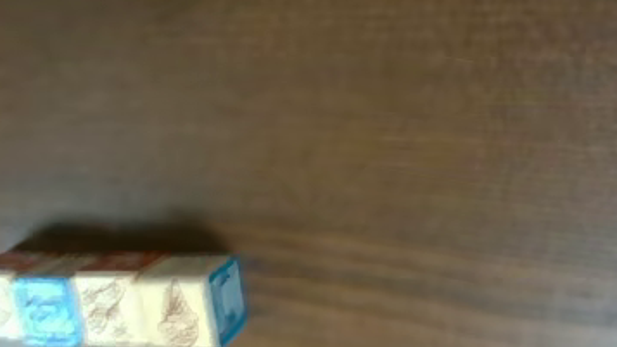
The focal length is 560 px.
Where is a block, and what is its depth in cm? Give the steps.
Location: (190, 285)
Edge pixels: (143, 313), (242, 297)
Size in pixels = √((242 - 143)² + (313 - 297)²) = 100 px
Actual size ≈ 3.9 cm
Distance from the camera = focal length × actual size / size in pixels = 560 × 3.9 / 100 = 21.8 cm
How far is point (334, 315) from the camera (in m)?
0.221
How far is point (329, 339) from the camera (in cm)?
22.5
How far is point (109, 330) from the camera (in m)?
0.226
